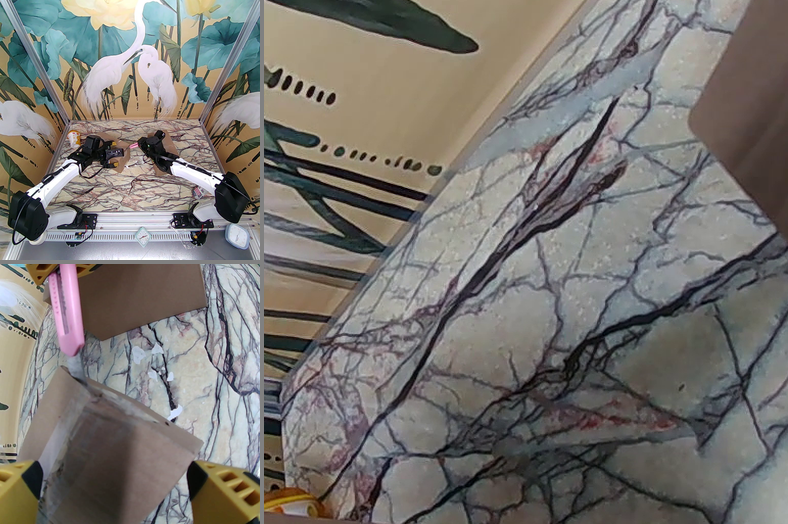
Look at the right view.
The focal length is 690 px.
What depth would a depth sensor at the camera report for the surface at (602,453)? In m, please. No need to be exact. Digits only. 0.36
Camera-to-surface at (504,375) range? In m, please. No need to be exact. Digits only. 0.44
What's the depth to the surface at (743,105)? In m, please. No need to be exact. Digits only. 0.13
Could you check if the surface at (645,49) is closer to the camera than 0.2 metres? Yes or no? no
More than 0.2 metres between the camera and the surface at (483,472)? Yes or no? yes
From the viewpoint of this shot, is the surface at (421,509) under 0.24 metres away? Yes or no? no
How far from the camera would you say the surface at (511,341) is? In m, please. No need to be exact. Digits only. 0.44
